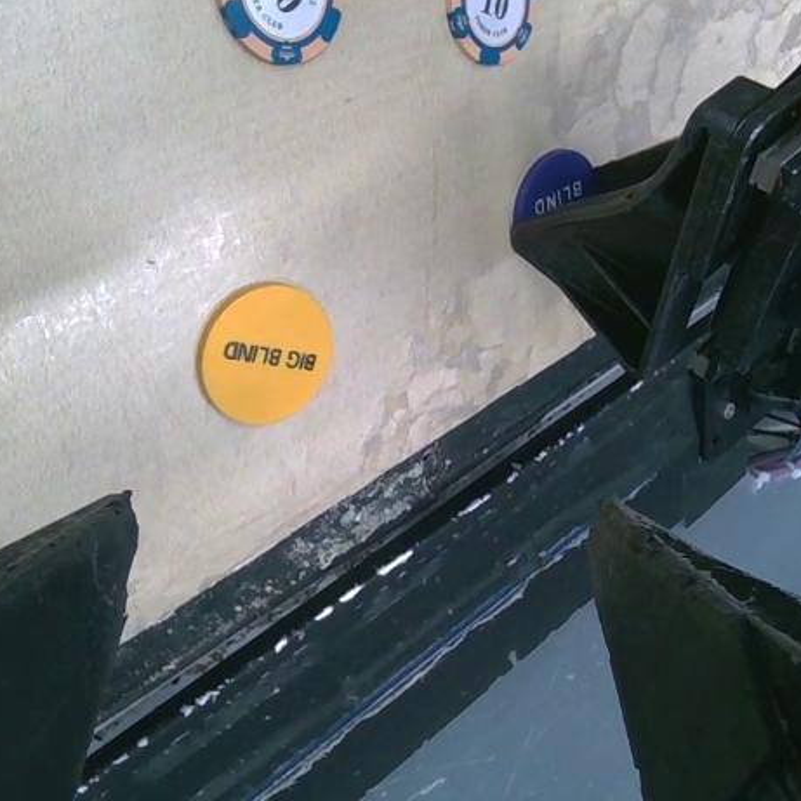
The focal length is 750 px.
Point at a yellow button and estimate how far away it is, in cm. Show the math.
Pixel: (264, 358)
Opposite edges: (223, 411), (309, 295)
Size in pixels = √((309 − 223)² + (411 − 295)²) = 144 px
True size ≈ 4.7 cm
Depth = focal length × true size / size in pixels = 750 × 4.7 / 144 = 24.5 cm
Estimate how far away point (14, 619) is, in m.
0.099
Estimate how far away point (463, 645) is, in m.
0.356
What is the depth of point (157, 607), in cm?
25.4
